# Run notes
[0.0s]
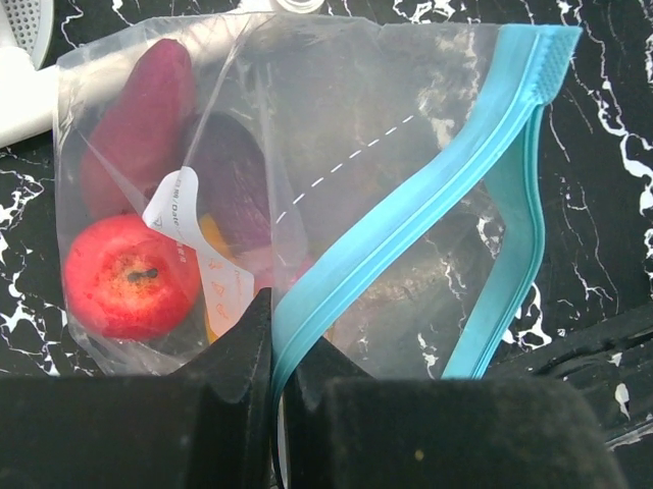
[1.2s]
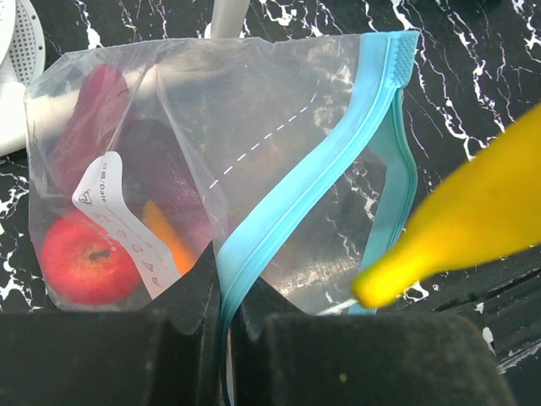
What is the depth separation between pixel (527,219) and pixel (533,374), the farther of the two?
The distance from the camera to pixel (533,374) minus the distance to pixel (527,219) comes out to 29.0 centimeters.
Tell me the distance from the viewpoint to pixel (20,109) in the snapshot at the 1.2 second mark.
The distance from the camera to pixel (20,109) in the snapshot at the 1.2 second mark is 27.4 centimeters.
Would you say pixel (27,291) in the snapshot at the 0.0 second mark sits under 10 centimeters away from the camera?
no
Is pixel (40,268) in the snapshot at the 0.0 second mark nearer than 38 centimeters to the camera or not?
yes
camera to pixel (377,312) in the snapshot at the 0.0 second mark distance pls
The depth of pixel (377,312) in the snapshot at the 0.0 second mark is 32.8 centimeters.
